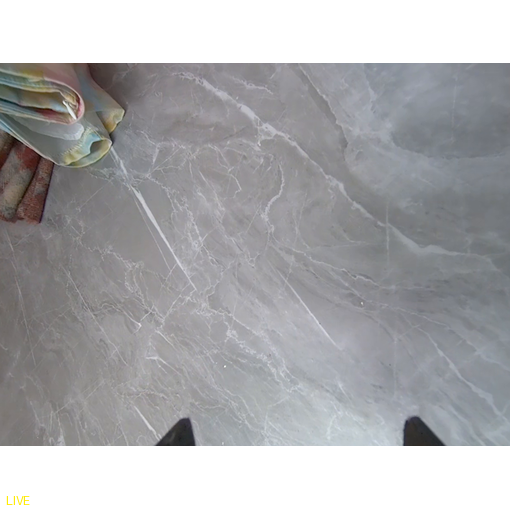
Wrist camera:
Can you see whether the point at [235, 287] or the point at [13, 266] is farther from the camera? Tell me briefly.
It's the point at [13, 266].
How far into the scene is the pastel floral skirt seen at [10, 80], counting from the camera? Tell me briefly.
Roughly 282mm.
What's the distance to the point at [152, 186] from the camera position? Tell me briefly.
It's about 299mm away.
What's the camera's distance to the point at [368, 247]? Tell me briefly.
Looks like 178mm.
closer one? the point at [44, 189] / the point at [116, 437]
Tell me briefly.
It's the point at [116, 437].
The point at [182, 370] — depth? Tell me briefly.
245mm from the camera.
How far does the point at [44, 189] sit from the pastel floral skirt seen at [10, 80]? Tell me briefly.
Around 137mm.
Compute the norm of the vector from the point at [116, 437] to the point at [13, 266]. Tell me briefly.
About 268mm apart.
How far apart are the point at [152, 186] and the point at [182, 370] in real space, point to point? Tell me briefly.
Roughly 165mm in a straight line.
